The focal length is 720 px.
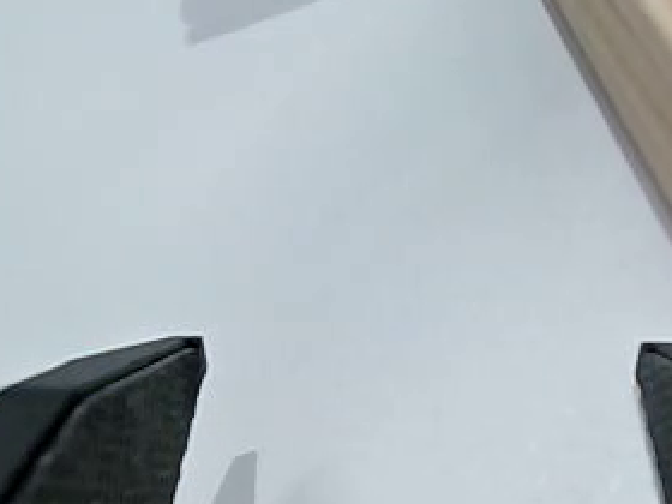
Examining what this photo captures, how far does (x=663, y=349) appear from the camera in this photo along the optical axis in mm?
92

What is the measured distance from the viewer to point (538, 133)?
0.472 feet

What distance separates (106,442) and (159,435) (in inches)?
0.56

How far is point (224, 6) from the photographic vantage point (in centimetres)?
22.3

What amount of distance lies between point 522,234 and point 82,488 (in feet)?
0.285

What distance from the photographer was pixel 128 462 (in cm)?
8.1

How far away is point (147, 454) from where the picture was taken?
86mm

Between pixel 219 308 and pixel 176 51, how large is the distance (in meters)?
0.099

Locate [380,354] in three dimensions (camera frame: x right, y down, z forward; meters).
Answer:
(0.008, 0.018, 0.125)

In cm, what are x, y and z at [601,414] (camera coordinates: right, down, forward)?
(3.9, 2.4, 10.2)

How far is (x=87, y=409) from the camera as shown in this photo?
7.3 centimetres

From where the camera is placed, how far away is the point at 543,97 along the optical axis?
0.150 m

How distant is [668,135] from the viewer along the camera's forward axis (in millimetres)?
114

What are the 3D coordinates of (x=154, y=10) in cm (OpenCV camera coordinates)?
(-5.3, -7.2, 23.9)

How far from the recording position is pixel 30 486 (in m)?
0.063
